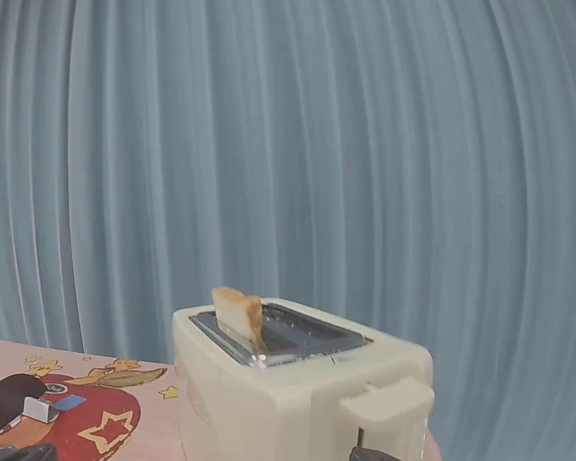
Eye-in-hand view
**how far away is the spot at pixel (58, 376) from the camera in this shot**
41.9cm

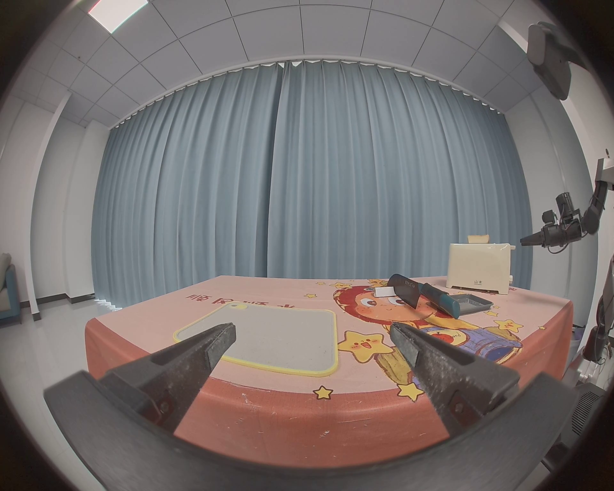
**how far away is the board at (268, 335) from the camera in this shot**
24.4cm

